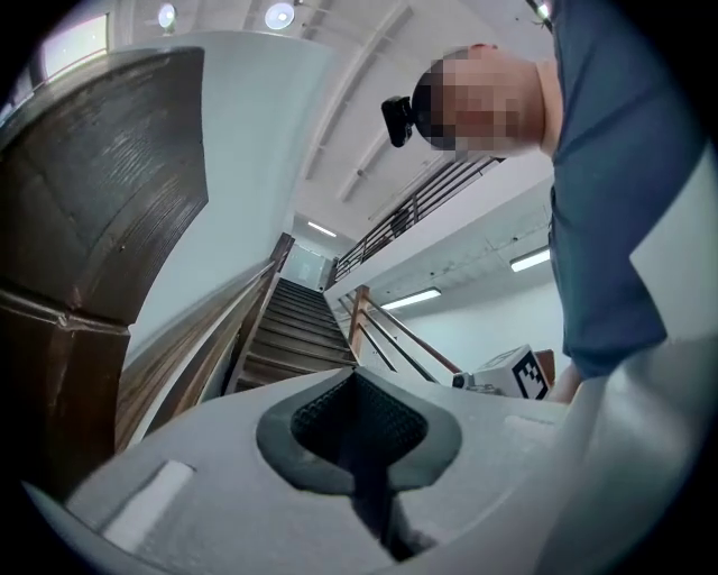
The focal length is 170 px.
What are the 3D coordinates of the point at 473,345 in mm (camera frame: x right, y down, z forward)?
(1588, 814, 2001)

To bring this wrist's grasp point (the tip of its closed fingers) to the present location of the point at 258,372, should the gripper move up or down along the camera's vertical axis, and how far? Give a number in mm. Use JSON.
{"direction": "down", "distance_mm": 634}

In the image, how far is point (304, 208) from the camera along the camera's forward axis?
4.848 m

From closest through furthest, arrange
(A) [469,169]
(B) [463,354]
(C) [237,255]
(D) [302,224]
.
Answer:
1. (C) [237,255]
2. (A) [469,169]
3. (B) [463,354]
4. (D) [302,224]

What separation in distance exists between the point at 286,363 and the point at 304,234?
569.8 centimetres

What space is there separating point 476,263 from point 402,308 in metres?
1.802

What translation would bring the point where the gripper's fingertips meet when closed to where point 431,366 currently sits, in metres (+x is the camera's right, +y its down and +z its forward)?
(1.149, 1.227, 2.317)

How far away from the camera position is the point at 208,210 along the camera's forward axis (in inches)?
13.06

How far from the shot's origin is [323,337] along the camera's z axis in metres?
2.195

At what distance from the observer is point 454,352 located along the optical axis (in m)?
2.204

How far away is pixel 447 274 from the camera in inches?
91.58

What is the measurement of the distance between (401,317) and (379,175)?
398.4cm

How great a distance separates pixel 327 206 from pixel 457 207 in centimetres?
466.1

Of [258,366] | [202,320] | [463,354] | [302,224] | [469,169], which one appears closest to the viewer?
[202,320]

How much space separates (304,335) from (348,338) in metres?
0.640

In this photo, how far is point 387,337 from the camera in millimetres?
1739

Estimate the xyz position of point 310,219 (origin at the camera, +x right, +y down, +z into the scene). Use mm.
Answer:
(-1496, -2068, 4928)

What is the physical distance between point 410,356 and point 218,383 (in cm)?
172.6

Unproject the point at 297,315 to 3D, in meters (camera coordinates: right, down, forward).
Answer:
(-0.921, 0.436, 2.466)

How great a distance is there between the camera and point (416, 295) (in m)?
2.393

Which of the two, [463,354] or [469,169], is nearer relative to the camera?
[469,169]

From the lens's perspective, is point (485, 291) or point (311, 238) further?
point (311, 238)

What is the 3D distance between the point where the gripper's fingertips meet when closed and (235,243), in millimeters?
797

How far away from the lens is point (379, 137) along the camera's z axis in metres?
3.412

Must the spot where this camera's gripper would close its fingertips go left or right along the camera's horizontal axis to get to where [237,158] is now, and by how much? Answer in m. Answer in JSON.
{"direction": "left", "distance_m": 0.343}

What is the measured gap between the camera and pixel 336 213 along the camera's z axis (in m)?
5.276

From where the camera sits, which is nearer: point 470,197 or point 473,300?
point 470,197
